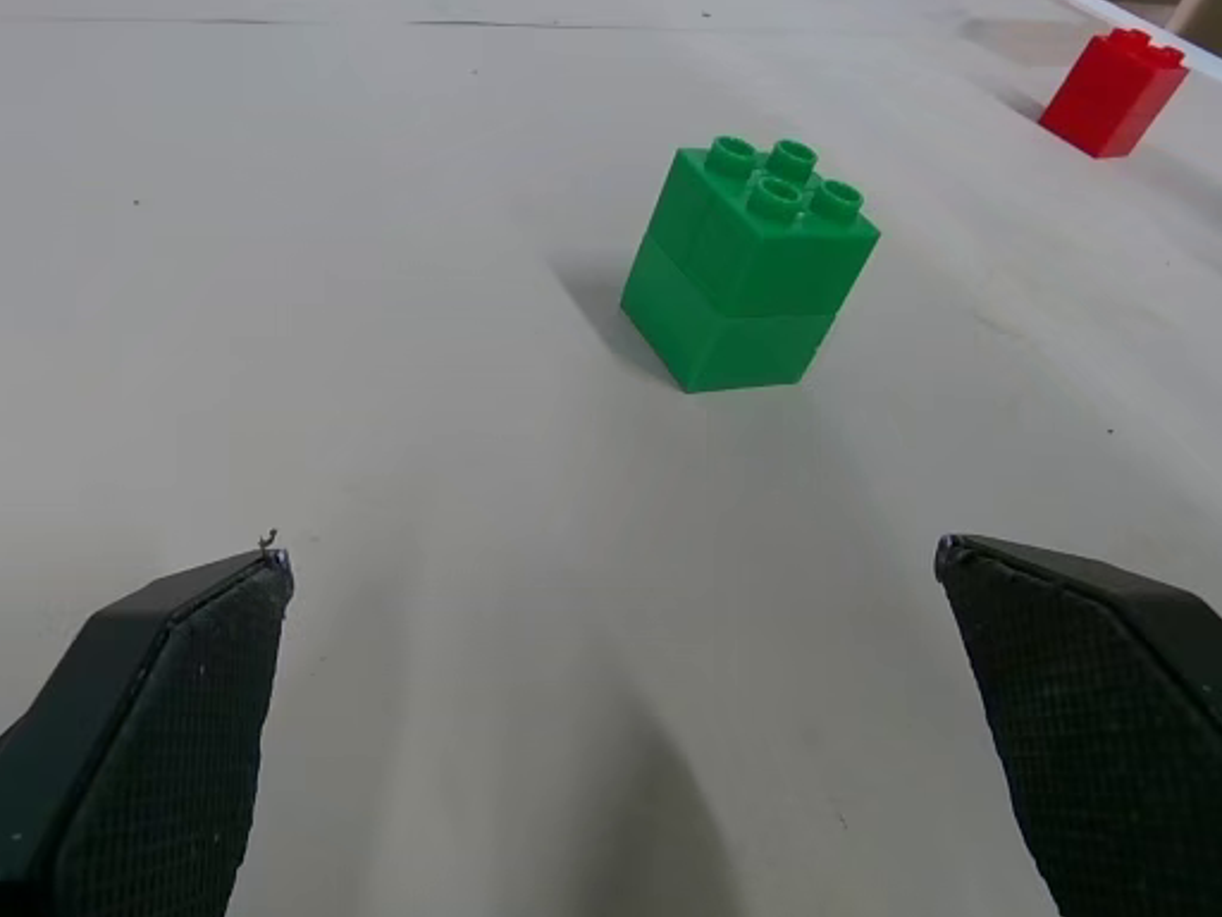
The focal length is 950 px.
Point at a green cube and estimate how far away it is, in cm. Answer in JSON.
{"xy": [750, 266], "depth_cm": 17.3}
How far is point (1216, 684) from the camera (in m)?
0.066
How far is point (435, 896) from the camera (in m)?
0.109
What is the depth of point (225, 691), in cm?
8.1
